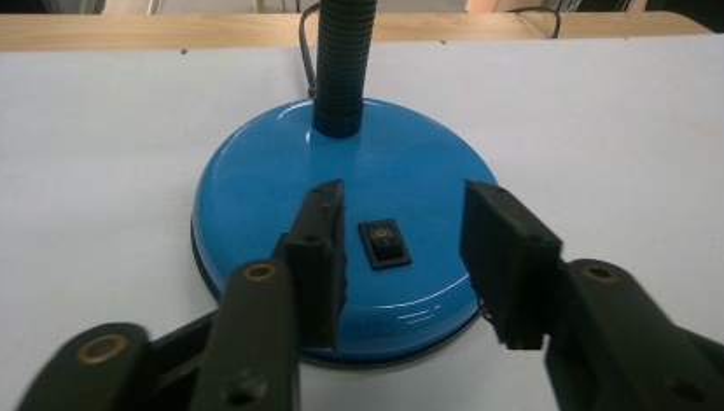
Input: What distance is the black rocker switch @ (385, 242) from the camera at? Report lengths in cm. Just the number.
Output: 14.3
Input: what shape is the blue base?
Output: round, like a shallow dome
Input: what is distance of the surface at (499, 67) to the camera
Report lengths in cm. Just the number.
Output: 30.0
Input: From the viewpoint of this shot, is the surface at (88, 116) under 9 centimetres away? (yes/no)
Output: no
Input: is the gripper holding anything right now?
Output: no, it's empty
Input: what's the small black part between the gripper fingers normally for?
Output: switching something on and off
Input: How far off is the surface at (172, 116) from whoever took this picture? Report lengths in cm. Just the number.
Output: 21.9
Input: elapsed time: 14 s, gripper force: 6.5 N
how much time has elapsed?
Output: 14 s have elapsed.
